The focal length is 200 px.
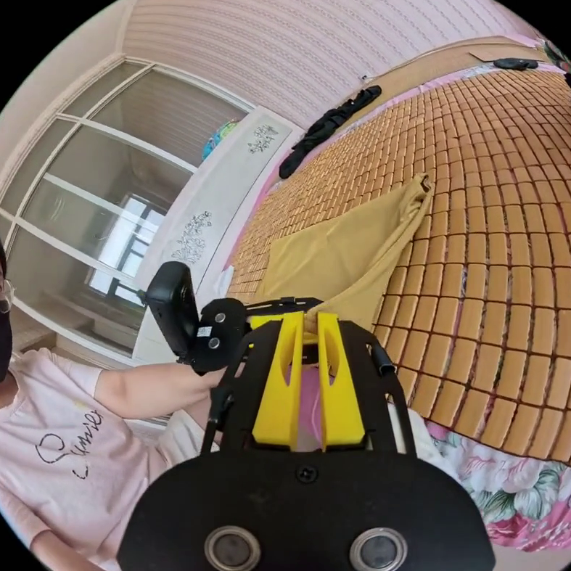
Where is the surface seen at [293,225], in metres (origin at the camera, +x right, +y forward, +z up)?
(0.022, 0.638, 0.191)

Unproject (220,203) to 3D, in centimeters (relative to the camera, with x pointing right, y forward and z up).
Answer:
(-47.9, 141.1, 59.9)

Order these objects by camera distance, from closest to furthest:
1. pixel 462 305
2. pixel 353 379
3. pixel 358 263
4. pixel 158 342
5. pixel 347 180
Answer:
pixel 353 379 < pixel 462 305 < pixel 358 263 < pixel 347 180 < pixel 158 342

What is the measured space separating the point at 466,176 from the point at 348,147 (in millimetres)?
518

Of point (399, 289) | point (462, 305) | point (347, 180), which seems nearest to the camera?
point (462, 305)

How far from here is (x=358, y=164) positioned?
1.563 feet

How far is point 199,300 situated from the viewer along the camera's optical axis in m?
1.349

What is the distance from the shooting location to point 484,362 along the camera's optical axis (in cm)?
11.4

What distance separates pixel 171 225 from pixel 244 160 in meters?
0.742

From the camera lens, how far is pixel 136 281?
3.890 feet

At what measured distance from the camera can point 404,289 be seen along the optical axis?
8.64 inches

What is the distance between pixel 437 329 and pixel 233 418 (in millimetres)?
200

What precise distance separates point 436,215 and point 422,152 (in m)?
0.187

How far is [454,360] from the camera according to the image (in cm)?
13.7

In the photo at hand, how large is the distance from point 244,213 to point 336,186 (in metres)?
1.082

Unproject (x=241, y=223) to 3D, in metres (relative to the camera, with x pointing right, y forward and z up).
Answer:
(-0.323, 1.470, 0.459)

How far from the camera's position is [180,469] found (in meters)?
0.038

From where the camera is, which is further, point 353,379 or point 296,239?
point 296,239

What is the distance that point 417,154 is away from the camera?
302 mm

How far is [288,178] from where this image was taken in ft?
3.632

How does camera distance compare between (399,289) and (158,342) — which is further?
(158,342)

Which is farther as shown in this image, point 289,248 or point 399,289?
point 289,248

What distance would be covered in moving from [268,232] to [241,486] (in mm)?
837
